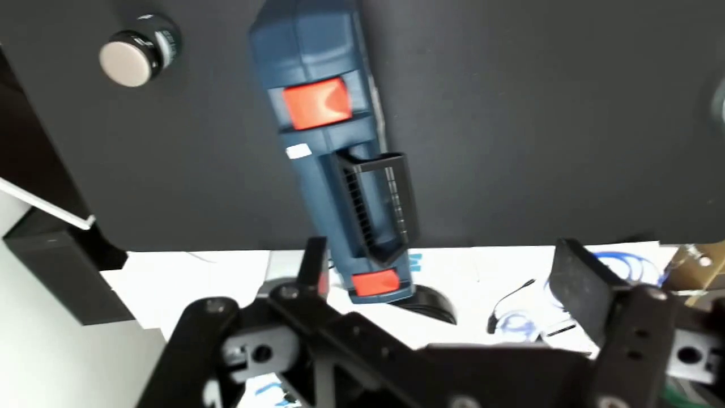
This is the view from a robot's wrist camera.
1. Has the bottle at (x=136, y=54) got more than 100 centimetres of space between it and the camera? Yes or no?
no
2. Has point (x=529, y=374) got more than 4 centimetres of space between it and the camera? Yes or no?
yes
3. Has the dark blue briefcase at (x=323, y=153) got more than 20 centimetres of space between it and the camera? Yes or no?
yes
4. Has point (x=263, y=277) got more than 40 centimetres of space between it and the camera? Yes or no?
yes
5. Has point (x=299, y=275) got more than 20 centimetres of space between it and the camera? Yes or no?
no
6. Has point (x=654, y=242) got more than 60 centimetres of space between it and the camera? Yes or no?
yes
